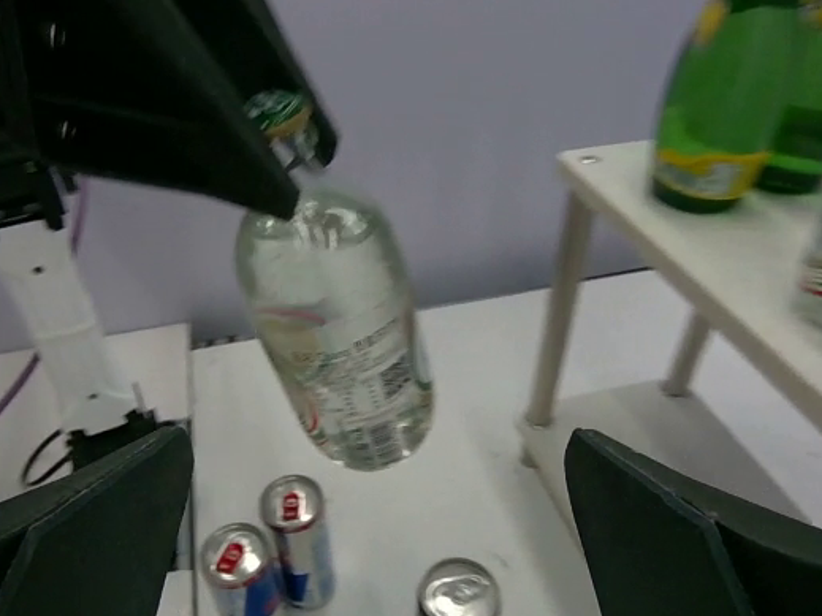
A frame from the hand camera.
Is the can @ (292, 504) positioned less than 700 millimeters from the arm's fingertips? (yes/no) yes
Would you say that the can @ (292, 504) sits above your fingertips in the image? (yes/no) No.
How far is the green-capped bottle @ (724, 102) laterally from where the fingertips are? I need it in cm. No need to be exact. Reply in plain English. Measured sideways from the fingers, the position of the green-capped bottle @ (724, 102) is 19 centimeters to the right.
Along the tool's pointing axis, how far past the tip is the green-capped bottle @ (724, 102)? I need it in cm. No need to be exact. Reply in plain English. For the fingertips to be even with the green-capped bottle @ (724, 102), the arm must advance 25 centimeters.
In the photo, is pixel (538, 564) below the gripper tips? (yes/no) Yes.
